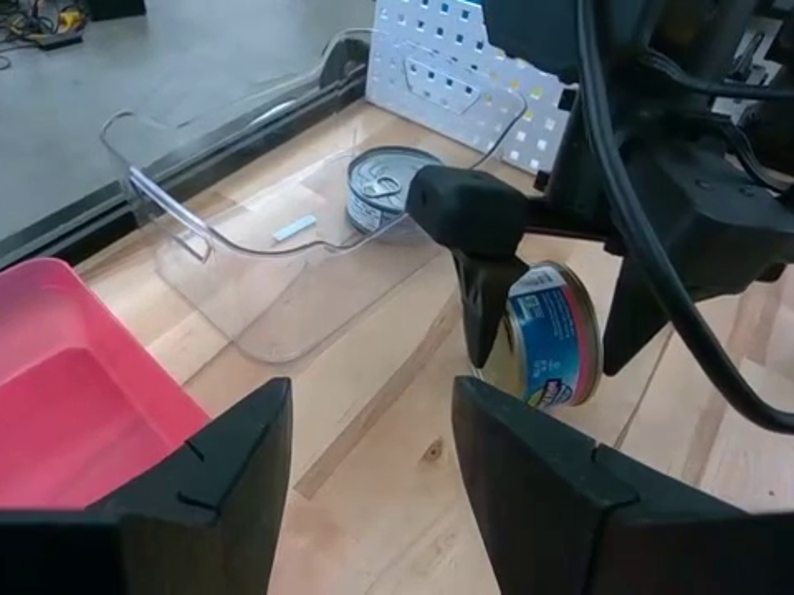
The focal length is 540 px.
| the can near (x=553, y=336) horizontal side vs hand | right |
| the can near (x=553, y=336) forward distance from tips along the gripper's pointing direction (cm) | 15 |
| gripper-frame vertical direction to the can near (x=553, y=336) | down |
